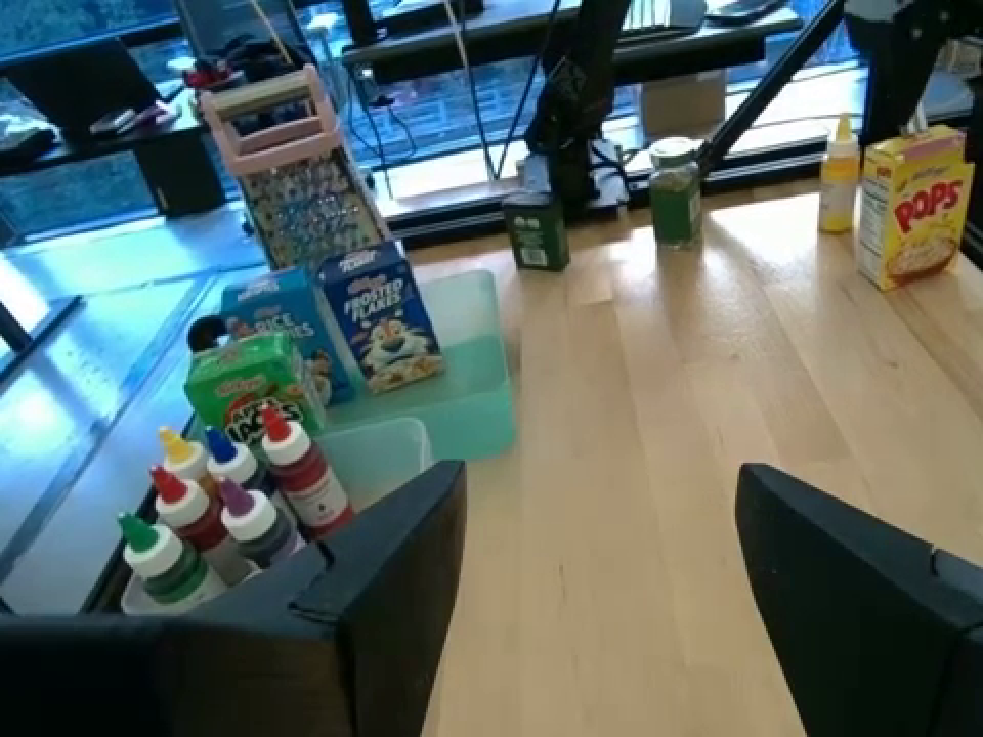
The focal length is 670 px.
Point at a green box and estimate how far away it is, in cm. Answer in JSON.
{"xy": [248, 375], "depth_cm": 46.5}
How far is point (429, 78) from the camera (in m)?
1.171
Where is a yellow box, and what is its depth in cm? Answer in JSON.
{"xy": [916, 183], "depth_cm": 53.5}
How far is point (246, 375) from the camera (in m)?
0.465
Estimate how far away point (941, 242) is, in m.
0.571
